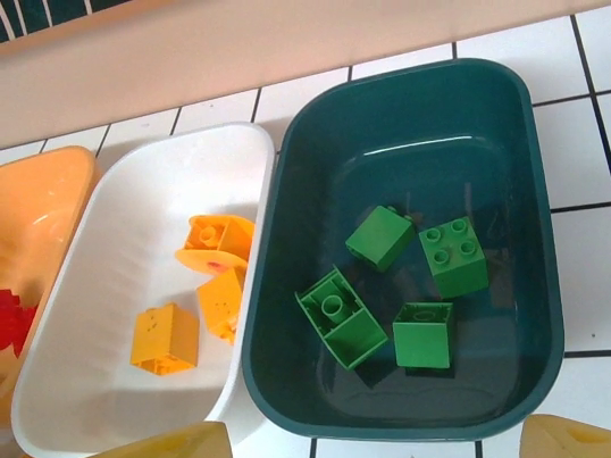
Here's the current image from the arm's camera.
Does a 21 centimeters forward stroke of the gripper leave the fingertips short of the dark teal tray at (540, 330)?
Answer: no
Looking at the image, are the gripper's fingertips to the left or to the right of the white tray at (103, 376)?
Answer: right
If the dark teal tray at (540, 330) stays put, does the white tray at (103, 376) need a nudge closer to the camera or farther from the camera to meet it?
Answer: closer
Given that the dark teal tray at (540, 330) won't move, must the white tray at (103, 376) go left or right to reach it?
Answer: right
